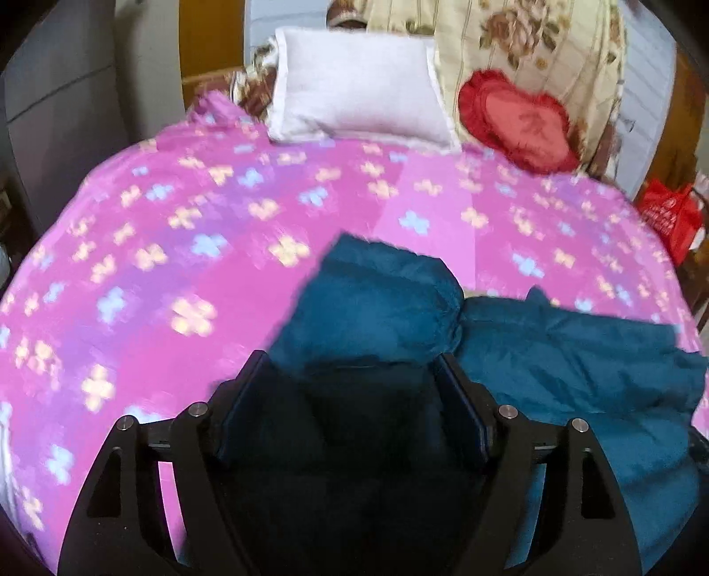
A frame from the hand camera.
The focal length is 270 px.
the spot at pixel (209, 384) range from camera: 164 mm.
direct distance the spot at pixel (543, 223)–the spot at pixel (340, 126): 416 mm.
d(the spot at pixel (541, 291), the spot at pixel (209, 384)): 326 mm.
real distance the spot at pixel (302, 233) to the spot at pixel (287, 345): 136 mm.
